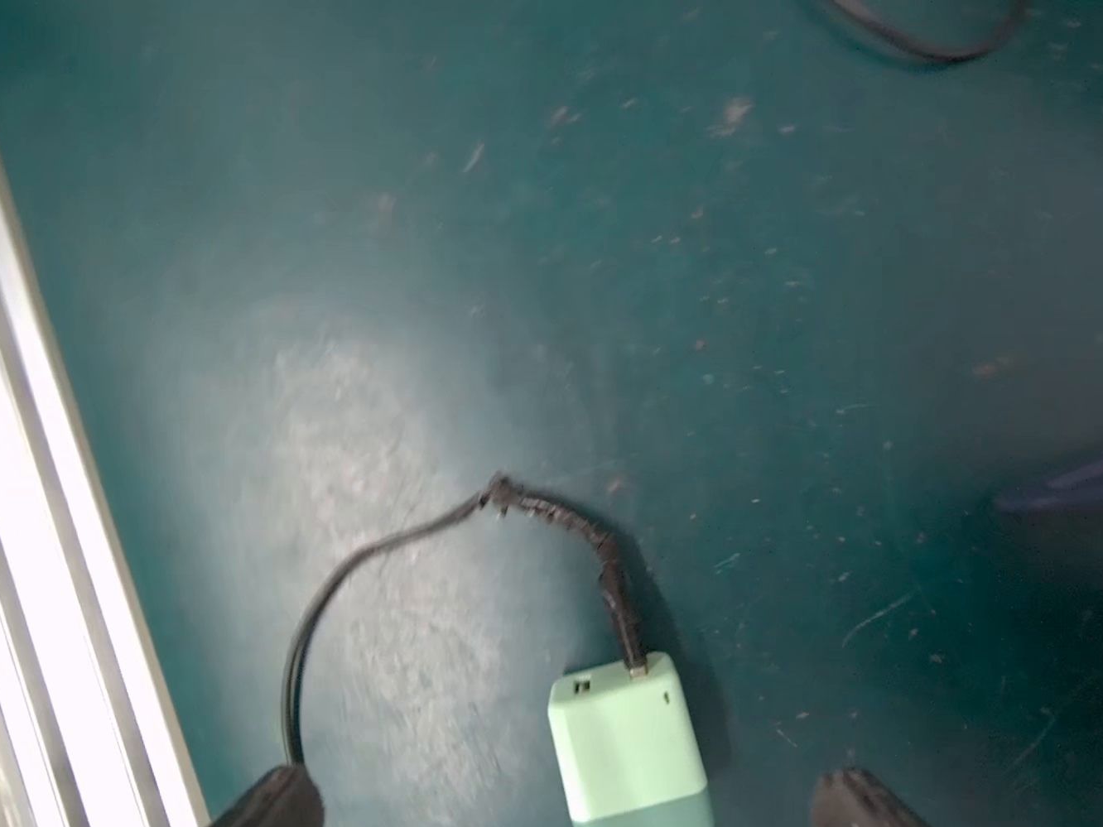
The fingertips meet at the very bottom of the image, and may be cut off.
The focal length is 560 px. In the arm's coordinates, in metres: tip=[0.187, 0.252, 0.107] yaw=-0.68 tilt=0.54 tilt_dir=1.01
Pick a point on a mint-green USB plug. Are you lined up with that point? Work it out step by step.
Mint-green USB plug: pixel (628, 753)
Where the gripper would land: (574, 672)
Error right in the picture ≈ 0.016 m
Error up in the picture ≈ -0.019 m
Picture right, in the arm's axes = (cos(yaw), sin(yaw)) = (cos(-0.68), sin(-0.68)) = (0.778, -0.629)
Picture up, in the arm's axes = (-sin(yaw), cos(yaw)) = (0.629, 0.778)
Move = error right · picture right + error up · picture up = 0.016 · (0.778, -0.629) + (-0.019) · (0.629, 0.778) = (0.000, -0.025) m
Goal = tip + move = (0.187, 0.252) + (0.000, -0.025) = (0.187, 0.227) m
Length of the move = √(0.000² + (-0.025)²) = 0.025 m
Lined up (within 0.02 m)? 0.025 ≥ 0.02, so no
